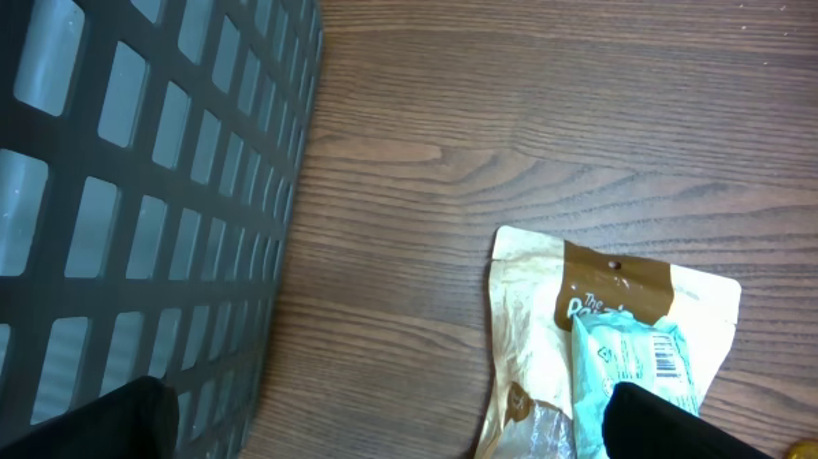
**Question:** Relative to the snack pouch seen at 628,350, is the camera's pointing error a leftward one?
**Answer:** yes

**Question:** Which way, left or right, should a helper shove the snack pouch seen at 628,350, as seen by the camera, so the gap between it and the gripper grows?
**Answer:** right

